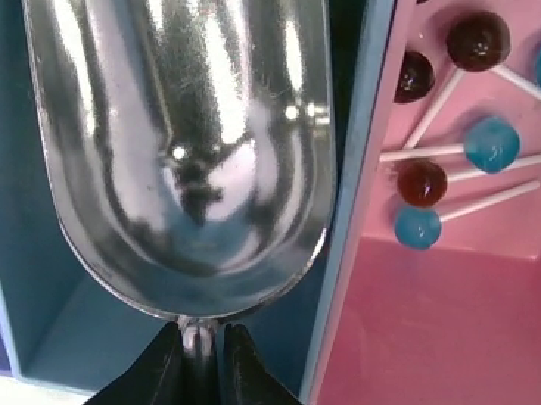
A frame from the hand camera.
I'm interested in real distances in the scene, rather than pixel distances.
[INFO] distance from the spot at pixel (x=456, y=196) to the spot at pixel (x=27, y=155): 11.9 centimetres.
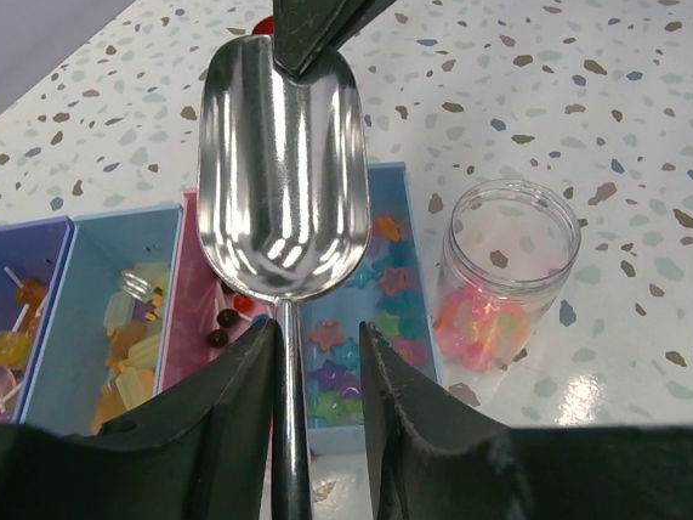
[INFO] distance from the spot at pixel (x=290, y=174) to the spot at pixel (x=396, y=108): 30.4 centimetres.
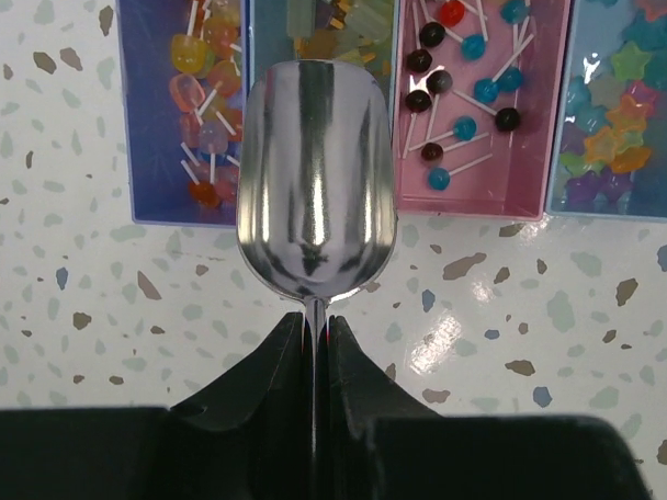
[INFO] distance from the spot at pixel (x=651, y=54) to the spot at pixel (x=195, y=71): 26.5 centimetres.
